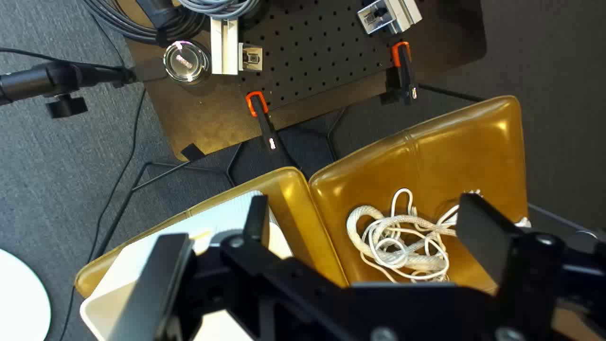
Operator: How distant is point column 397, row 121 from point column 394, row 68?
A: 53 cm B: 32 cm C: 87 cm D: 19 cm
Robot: C
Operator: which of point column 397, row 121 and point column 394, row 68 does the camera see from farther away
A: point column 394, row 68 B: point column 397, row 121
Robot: B
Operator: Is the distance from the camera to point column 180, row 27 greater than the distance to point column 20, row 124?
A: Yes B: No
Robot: B
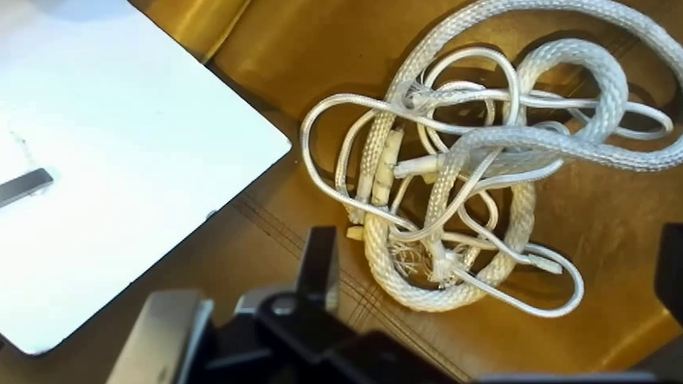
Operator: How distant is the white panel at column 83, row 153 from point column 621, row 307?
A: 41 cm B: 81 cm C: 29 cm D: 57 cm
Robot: A
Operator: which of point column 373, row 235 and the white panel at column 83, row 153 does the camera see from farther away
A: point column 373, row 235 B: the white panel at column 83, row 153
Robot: A
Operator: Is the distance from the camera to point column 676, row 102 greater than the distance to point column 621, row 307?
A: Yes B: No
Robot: B
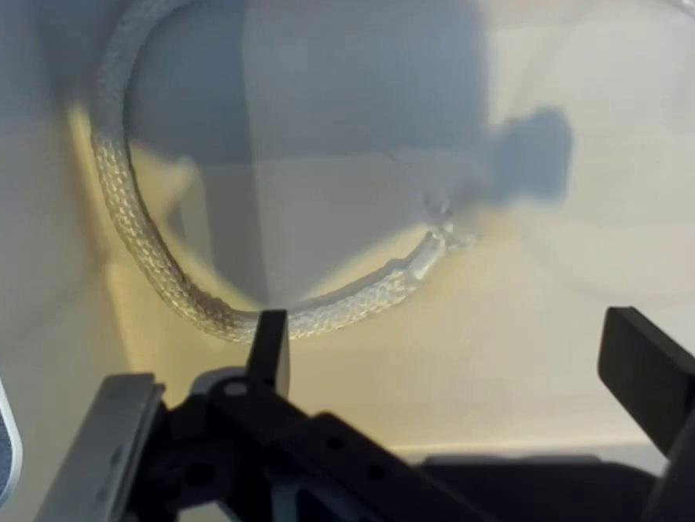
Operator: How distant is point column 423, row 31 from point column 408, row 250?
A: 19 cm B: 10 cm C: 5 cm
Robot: B
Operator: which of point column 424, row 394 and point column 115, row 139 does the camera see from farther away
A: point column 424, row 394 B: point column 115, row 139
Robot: A
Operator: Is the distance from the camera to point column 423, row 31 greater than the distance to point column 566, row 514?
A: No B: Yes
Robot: B
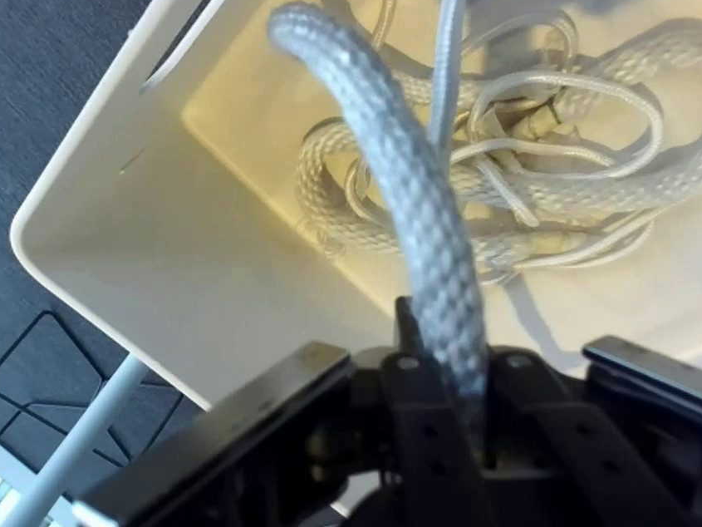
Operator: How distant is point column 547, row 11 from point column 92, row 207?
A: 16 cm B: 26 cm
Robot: B
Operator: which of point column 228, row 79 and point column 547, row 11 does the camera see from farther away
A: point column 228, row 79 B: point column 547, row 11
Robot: A
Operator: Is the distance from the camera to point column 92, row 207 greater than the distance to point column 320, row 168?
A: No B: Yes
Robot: A
